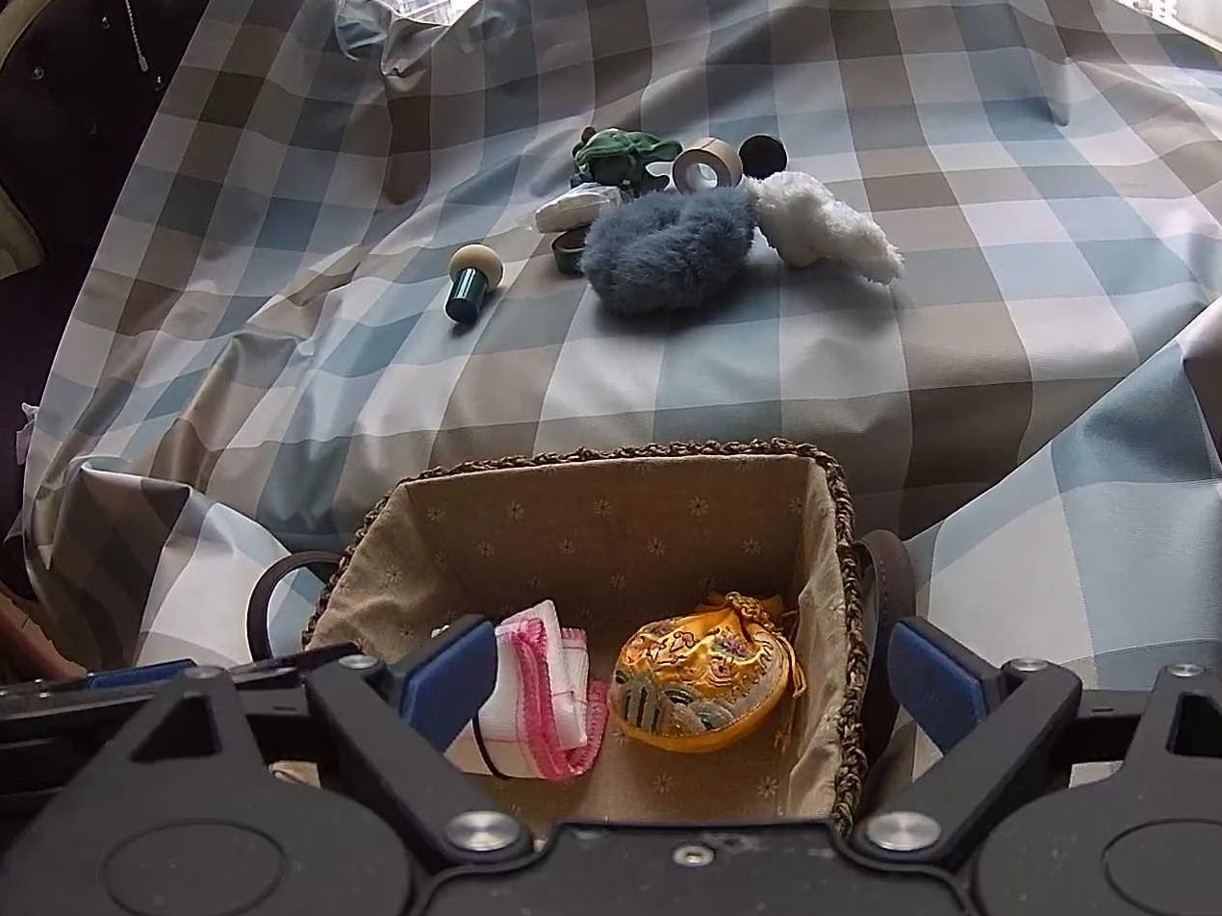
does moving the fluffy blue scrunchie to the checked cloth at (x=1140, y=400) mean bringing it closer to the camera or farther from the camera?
closer
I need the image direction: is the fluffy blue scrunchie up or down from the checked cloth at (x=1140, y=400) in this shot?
up
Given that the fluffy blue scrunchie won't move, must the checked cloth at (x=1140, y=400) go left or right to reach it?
left
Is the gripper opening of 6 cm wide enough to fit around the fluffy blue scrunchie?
no
